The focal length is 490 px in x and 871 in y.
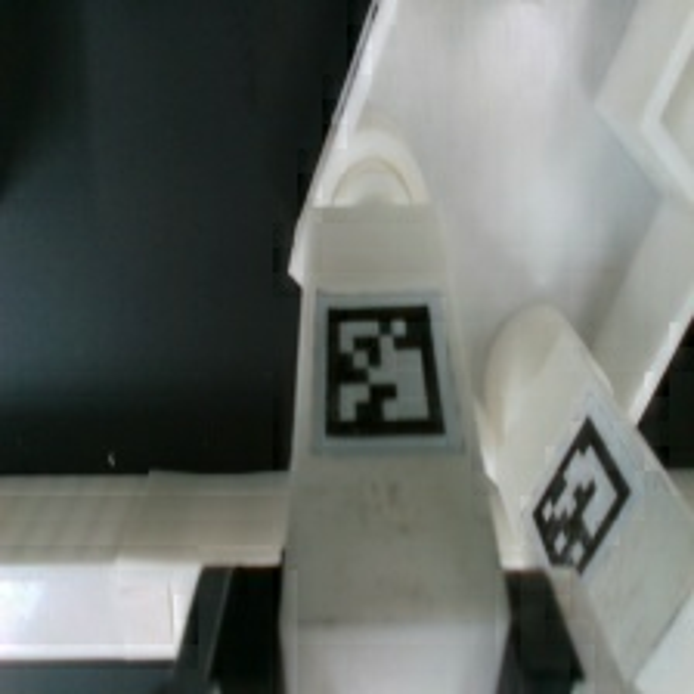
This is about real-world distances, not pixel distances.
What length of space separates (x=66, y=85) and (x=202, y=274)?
0.051 m

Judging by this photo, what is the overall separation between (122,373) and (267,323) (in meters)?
0.053

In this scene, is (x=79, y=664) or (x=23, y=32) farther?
(x=79, y=664)

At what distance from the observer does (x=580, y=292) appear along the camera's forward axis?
16.7 centimetres

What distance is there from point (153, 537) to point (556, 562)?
12.2cm

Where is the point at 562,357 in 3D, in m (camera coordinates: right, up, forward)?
(0.059, -0.003, 0.136)

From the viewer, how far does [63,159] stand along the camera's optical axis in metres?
0.157

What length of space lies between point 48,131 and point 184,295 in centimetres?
5.0

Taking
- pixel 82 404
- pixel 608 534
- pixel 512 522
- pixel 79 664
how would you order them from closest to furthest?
pixel 608 534, pixel 512 522, pixel 82 404, pixel 79 664

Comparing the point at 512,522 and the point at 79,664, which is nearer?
the point at 512,522

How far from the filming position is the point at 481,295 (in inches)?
6.54

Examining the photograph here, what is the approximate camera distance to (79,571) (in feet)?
0.506

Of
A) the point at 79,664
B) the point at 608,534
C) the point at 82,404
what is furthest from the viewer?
the point at 79,664

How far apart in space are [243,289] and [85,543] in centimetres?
6.9

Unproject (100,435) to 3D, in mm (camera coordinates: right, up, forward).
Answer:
(-91, -19, 178)

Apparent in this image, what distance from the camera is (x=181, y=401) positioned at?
0.576 ft

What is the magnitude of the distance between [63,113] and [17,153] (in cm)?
1.8

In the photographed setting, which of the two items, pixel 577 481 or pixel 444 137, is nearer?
pixel 577 481

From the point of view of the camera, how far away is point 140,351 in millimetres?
171

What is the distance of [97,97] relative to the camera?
0.153 metres

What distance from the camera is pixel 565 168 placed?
15.8 centimetres

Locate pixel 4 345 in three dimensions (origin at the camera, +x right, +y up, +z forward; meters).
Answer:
(-0.121, -0.001, 0.170)

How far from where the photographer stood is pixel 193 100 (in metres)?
0.153
